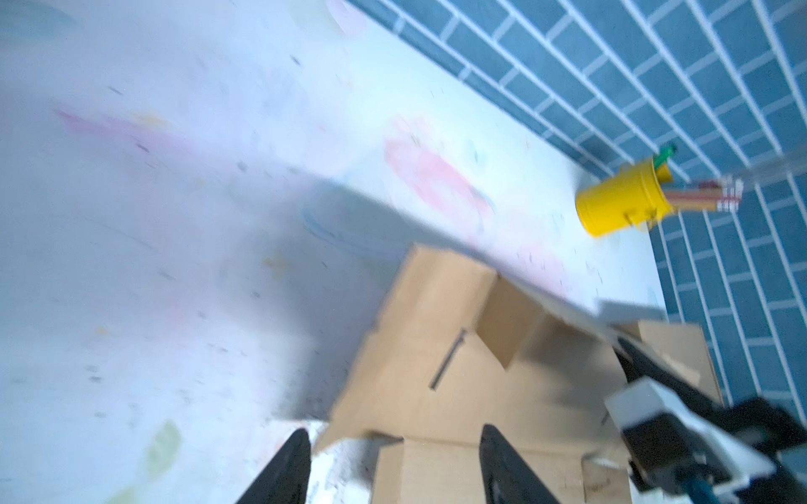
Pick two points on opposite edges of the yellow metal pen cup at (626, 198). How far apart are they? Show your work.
Physical size ~ 8.7 cm
Endpoints: (617, 174), (636, 225)
Size in the image = sqrt((636 - 617)**2 + (225 - 174)**2) = 54 px
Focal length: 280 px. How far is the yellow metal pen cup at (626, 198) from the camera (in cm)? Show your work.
Depth = focal length * physical size / size in the image = 280 * 8.7 / 54 = 45.1 cm
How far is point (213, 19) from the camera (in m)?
0.264
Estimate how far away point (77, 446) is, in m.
0.162
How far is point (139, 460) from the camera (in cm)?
17.2
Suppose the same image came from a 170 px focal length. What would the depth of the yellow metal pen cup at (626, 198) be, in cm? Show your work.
Depth = focal length * physical size / size in the image = 170 * 8.7 / 54 = 27.4 cm
